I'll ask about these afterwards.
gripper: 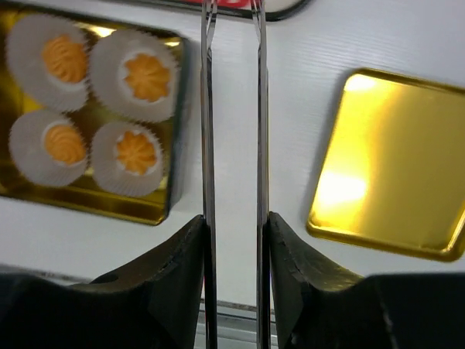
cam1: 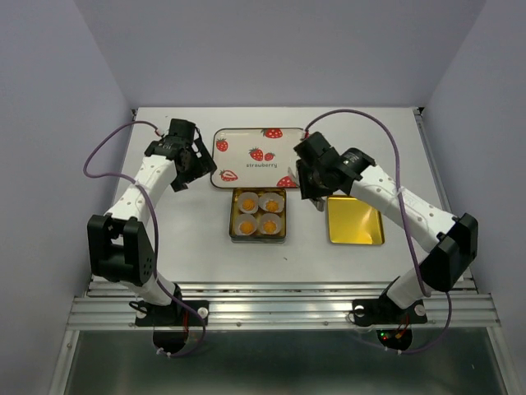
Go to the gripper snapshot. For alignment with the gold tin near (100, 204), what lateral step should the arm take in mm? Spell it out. left by one hundred thirty-six millimetres
